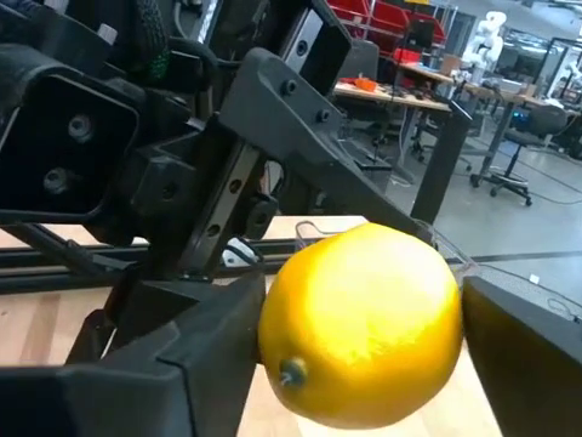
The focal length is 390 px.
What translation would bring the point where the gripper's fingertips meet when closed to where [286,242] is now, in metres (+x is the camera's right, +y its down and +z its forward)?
(-0.027, 0.023, 0.590)

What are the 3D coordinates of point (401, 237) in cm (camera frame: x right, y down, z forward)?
(2.9, 0.5, 10.1)

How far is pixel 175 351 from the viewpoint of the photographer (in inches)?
2.54

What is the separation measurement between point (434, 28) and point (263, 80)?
4388mm

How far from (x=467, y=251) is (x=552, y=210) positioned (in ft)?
5.820

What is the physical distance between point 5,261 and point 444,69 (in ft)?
12.704

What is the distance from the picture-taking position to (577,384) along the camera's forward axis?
5.9 cm

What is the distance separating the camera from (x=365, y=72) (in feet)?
11.577

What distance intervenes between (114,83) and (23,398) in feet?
0.392

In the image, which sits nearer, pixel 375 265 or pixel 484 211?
pixel 375 265

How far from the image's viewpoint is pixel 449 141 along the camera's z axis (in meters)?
1.930

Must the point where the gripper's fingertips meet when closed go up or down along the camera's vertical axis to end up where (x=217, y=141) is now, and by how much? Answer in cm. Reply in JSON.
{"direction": "up", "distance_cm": 4.8}

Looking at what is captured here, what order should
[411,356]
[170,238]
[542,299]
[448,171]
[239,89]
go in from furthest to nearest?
1. [542,299]
2. [448,171]
3. [170,238]
4. [239,89]
5. [411,356]

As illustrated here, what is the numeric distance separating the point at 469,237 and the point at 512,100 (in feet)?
5.053

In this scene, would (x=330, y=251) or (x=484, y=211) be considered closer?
(x=330, y=251)

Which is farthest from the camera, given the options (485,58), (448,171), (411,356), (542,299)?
(485,58)

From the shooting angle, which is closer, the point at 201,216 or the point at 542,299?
the point at 201,216

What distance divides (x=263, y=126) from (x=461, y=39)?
469.8 cm

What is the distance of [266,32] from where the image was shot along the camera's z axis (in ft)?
0.504

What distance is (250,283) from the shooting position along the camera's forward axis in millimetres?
96

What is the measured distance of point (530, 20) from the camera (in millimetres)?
4389

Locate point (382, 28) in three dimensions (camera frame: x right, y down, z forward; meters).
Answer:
(0.921, -1.897, 3.858)

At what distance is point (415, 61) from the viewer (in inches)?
151.97

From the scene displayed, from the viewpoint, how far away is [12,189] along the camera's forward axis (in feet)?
0.398

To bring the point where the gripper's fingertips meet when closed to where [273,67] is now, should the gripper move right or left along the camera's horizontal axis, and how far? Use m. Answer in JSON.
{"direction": "left", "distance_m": 0.027}

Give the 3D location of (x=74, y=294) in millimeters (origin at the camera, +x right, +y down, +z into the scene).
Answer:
(-273, 97, 530)

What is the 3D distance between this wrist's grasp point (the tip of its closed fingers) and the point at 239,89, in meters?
0.075
